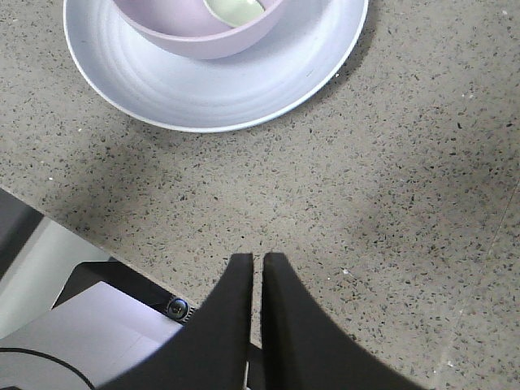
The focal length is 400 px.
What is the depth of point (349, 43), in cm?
27.5
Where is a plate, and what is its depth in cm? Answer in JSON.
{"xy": [166, 89], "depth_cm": 29.2}
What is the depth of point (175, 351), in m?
0.068
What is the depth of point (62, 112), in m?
0.302
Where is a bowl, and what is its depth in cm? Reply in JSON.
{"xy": [181, 26], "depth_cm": 30.7}
